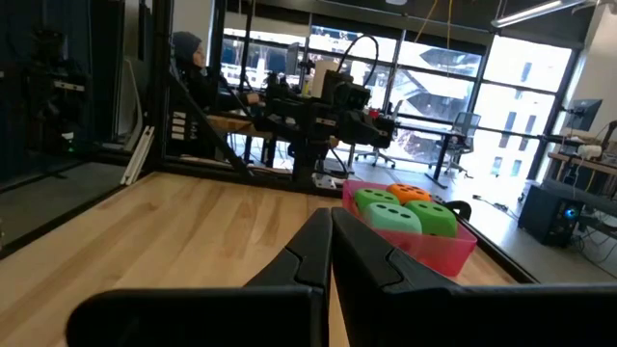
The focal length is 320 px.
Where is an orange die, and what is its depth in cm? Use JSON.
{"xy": [408, 193], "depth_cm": 62.1}
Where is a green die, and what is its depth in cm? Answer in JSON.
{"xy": [367, 196], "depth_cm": 57.2}
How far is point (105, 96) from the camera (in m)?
3.604
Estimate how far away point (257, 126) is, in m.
0.942
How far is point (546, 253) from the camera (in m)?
2.843
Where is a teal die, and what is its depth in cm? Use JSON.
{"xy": [387, 216], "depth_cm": 48.8}
